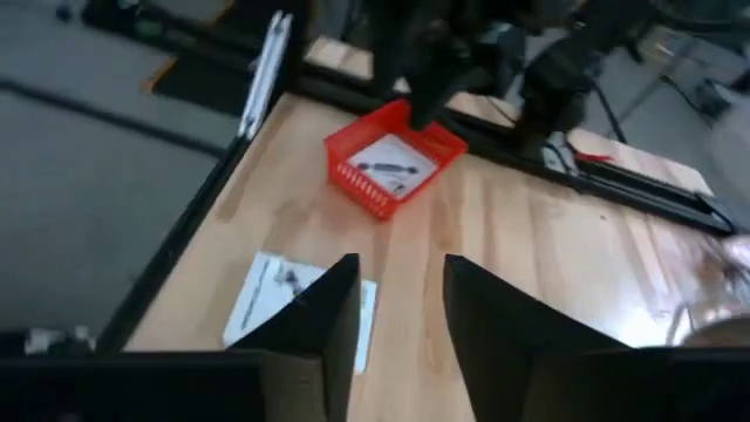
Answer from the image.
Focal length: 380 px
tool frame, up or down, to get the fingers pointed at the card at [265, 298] In the gripper's frame, pointing straight at the card at [265, 298] requires the gripper to move down.
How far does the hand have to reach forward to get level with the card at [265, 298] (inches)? Something like 7.1 inches.
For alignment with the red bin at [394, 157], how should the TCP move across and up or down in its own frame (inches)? It's 0.5 inches to the right and 1.9 inches down.
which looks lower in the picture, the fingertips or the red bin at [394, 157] The fingertips are lower in the picture.
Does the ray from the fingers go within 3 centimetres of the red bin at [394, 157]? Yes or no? No
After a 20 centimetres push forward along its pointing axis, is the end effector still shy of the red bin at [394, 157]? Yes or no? Yes
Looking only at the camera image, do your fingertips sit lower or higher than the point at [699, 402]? The fingertips are higher in the camera image.
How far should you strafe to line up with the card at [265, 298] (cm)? Roughly 10.4 centimetres to the left.
